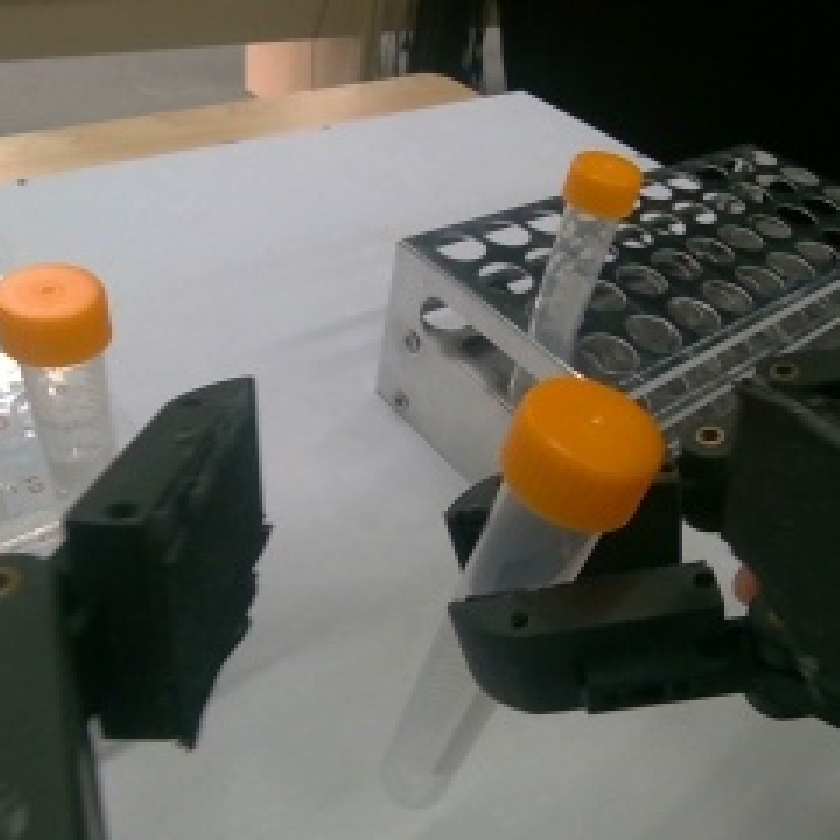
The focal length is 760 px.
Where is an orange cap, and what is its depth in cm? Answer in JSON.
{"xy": [582, 446], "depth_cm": 10.2}
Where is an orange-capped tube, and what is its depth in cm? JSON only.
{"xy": [54, 320], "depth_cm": 14.1}
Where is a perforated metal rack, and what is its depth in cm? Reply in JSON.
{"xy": [757, 260], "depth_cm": 30.0}
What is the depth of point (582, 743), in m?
0.220
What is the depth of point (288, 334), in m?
0.342
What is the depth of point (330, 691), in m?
0.221
